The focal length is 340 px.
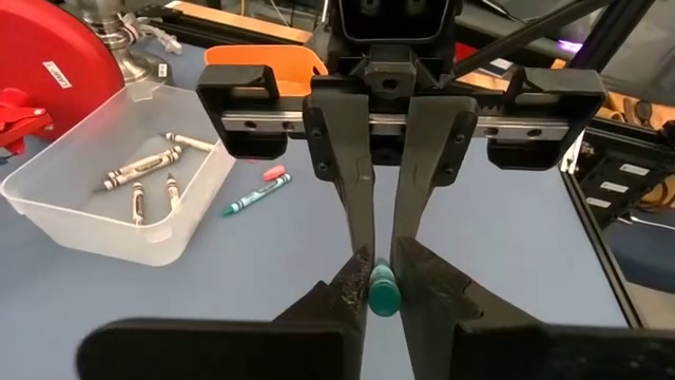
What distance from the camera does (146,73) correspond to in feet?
1.41

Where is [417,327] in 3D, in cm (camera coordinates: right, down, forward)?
(1.8, 3.1, 7.9)

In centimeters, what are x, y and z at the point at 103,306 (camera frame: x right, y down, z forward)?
(-18.4, 8.8, 26.3)

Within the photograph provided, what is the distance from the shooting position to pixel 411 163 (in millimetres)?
142

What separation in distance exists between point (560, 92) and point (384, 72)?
0.07 m

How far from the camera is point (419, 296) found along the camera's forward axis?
7.7 centimetres

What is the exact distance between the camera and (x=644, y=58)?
7.658 feet

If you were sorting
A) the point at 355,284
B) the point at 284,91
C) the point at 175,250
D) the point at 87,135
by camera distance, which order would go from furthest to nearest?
the point at 284,91
the point at 87,135
the point at 175,250
the point at 355,284

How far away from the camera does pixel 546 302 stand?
13.24 inches

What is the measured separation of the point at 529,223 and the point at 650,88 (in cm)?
100.6

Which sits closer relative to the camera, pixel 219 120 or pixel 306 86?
pixel 219 120

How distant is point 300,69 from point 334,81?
38.6cm

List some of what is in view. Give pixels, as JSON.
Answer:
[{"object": "clear tray", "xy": [63, 211]}]

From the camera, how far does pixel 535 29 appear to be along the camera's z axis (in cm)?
49.8

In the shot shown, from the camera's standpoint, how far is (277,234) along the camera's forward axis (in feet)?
1.11

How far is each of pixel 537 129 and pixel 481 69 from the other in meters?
0.67

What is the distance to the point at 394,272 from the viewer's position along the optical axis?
0.10 m
